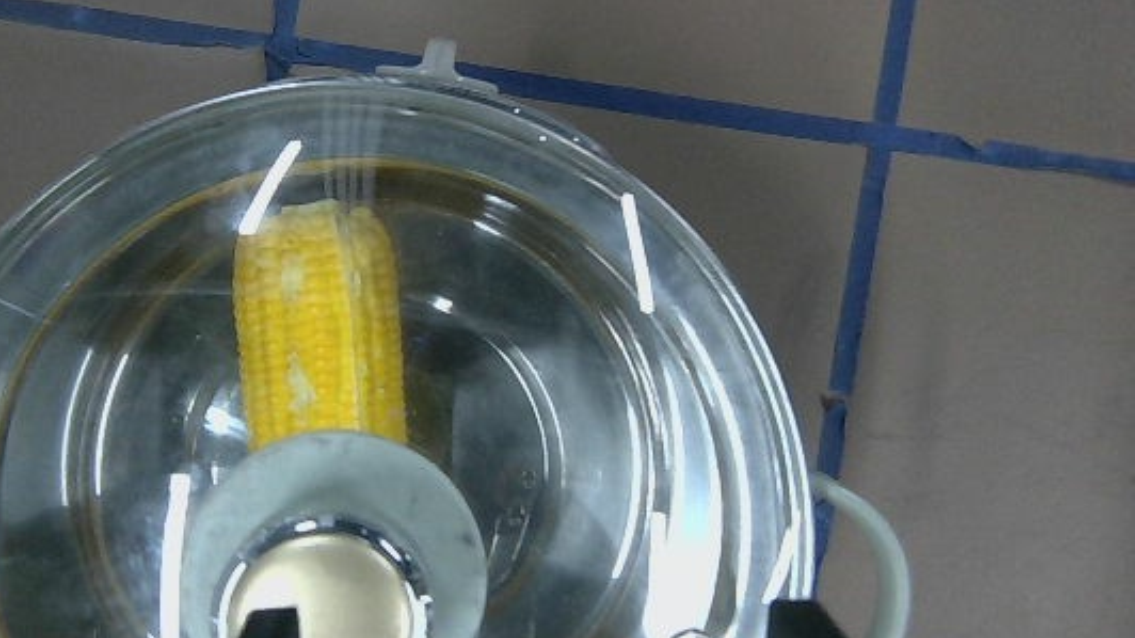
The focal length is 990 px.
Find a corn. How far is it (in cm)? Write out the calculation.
Position in the image: (318, 338)
Opposite edges: (238, 328), (398, 318)
Apparent size = √((398 − 238)² + (328 − 318)²) = 160 px
Real size ≈ 4.8 cm
Distance = focal length × real size / apparent size = 990 × 4.8 / 160 = 29.7 cm
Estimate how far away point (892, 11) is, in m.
0.389
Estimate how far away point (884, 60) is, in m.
0.390
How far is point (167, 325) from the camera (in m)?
0.312
